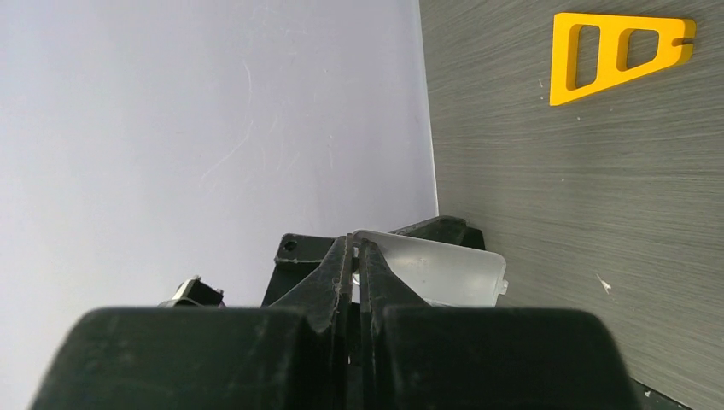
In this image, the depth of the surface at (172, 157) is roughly 569 mm.
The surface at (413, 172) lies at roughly 735 mm from the camera.
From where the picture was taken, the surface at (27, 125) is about 496 mm away.
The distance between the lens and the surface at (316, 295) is 87 mm.
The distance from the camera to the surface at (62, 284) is 538 mm.
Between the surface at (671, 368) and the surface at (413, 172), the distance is 483 mm.
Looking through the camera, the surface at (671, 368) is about 363 mm away.
